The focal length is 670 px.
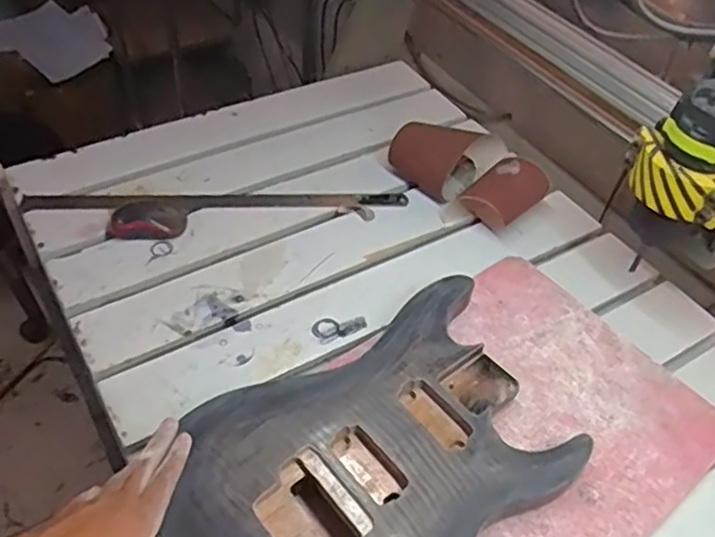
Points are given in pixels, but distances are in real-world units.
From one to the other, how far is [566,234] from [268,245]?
41.5 centimetres

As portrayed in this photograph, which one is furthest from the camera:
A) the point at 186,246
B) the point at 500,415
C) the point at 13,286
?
the point at 13,286

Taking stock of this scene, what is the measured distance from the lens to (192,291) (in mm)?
821

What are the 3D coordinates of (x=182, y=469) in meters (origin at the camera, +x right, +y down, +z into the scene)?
(-0.158, 0.182, 0.605)

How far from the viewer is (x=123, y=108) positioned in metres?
1.967

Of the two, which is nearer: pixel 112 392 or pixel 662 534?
pixel 662 534

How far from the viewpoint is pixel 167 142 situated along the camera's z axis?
1006 millimetres

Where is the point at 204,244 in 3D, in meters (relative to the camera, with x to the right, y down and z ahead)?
(-0.200, -0.031, 0.870)

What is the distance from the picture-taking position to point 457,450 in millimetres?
646

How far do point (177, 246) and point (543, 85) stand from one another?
69.9 cm

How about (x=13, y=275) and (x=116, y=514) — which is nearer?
(x=116, y=514)

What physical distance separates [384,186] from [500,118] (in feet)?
1.324

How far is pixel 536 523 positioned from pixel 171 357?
42.4cm

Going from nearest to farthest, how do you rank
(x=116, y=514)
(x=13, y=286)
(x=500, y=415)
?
1. (x=116, y=514)
2. (x=500, y=415)
3. (x=13, y=286)

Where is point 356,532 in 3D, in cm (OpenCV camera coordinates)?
(-0.1, 23.2, 58.5)

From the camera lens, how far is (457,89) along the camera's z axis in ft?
4.264

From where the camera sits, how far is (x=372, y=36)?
1.167m

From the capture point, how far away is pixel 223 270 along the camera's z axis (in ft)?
2.774

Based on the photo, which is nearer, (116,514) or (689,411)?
(116,514)

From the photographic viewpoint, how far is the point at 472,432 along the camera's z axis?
0.655 meters

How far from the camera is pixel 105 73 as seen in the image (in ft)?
6.189

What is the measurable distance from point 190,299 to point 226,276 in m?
0.054

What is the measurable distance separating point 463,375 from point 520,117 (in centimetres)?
67.3
